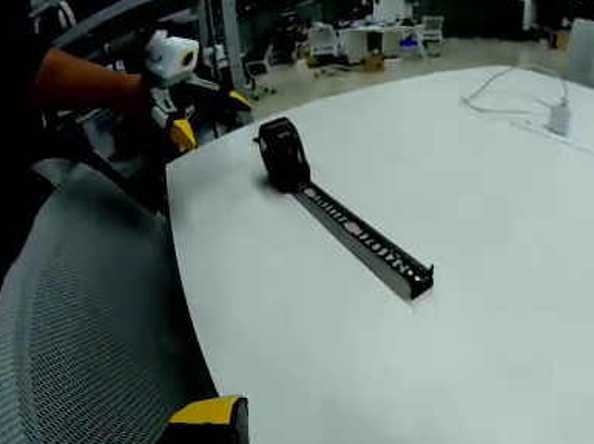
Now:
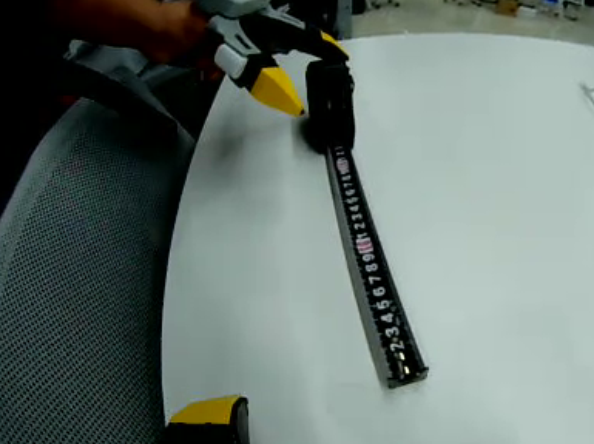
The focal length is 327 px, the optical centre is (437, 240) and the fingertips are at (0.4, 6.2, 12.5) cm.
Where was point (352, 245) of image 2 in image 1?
[343, 231]
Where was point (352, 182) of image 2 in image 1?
[323, 199]
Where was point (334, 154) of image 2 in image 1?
[299, 189]
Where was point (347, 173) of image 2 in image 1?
[316, 195]
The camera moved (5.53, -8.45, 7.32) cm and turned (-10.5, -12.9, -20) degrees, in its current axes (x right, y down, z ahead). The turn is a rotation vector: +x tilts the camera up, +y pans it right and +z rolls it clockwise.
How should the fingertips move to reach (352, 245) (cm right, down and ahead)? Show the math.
In image 1: (343, 231)
Lens distortion: small
With the camera's turn undone = (343, 231) rotated by (10.5, 12.9, 20) degrees = (435, 153)
Shift in y = 153 − 245 = -92 px
Pixels from centre = 153 − 240 = -87 px
Depth = (focal length × move down − pixels from centre × move ahead) / shift = (327 × (-8.45) − (-87) × 7.32) / (-92) = (-2763.15 − (-636.84)) / (-92) = -2126.31 / (-92) = 23.1 cm
Right of the camera = (x − centre x) × depth / focal length = (352 − 437) × 23.1 / 327 = -6.0 cm
Down from the camera = (y − centre y) × depth / focal length = (245 − 240) × 23.1 / 327 = 0.4 cm
Offset = (right, down, depth) − fingertips = (-6.0, 0.4, 23.1) − (0.4, 6.2, 12.5) = (-6.4, -5.8, 10.6) cm
Between the fingers? no
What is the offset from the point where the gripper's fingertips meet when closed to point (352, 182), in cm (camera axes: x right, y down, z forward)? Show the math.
In image 1: (323, 199)
Lens distortion: small
With the camera's turn undone = (323, 199) rotated by (10.5, 12.9, 20) degrees = (427, 116)
Shift in x = 427 − 352 = 75 px
Pixels from centre = 427 − 437 = -10 px
Depth = (focal length × move right − pixels from centre × move ahead) / shift = (327 × 5.53 − (-10) × 7.32) / 75 = (1808.31 − (-73.2)) / 75 = 1881.51 / 75 = 25.1 cm
Right of the camera ≈ -6.8 cm
Down from the camera ≈ -4.6 cm
Offset = (right, down, depth) − fingertips = (-6.8, -4.6, 25.1) − (0.4, 6.2, 12.5) = (-7.2, -10.8, 12.6) cm
Between the fingers? no
